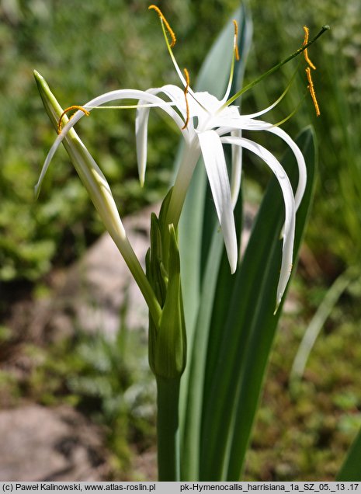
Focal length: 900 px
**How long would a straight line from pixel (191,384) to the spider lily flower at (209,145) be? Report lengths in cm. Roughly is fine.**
Close to 19 cm.

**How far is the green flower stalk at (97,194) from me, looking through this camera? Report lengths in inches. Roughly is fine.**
18 in.

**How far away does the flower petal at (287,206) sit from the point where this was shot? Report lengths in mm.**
I'd say 427 mm.

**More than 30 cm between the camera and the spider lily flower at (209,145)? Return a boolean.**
true

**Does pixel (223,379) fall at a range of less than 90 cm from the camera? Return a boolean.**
true

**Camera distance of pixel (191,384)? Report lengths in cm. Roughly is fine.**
Its depth is about 56 cm.

